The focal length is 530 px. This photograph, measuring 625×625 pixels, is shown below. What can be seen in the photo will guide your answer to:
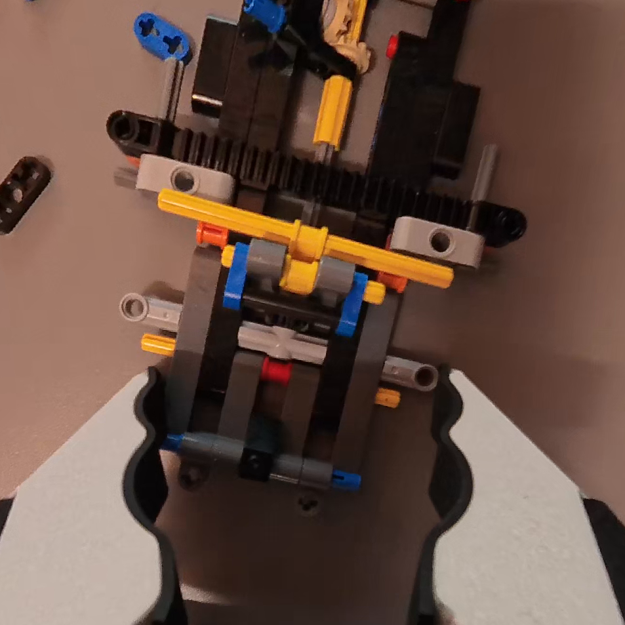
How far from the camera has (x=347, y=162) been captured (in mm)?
157

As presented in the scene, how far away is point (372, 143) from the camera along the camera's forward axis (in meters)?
0.158

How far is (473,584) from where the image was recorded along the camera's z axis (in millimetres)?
68

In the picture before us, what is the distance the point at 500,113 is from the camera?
0.161m

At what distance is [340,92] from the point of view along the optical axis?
0.148 meters

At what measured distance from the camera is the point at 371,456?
14.9 cm

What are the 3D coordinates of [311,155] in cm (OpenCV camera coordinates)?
(-0.1, -3.9, 15.4)

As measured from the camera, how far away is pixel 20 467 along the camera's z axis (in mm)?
146

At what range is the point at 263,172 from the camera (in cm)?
13.9

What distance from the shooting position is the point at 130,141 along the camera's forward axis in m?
0.135
